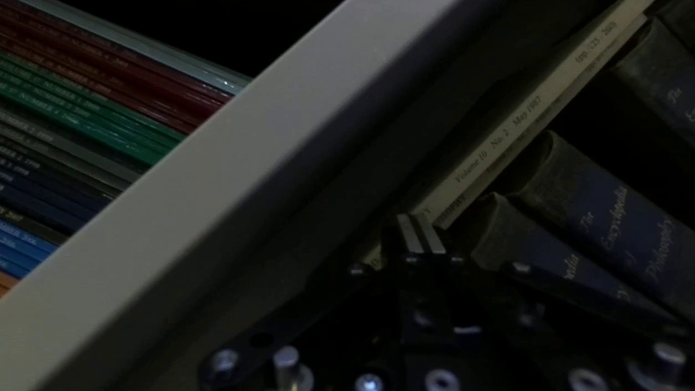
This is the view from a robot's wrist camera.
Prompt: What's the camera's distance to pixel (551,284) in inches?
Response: Pixel (551,284) sits about 4.4 in away.

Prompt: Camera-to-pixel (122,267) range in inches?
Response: Close to 4.0 in.

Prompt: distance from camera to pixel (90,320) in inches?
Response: I'd estimate 3.9 in.

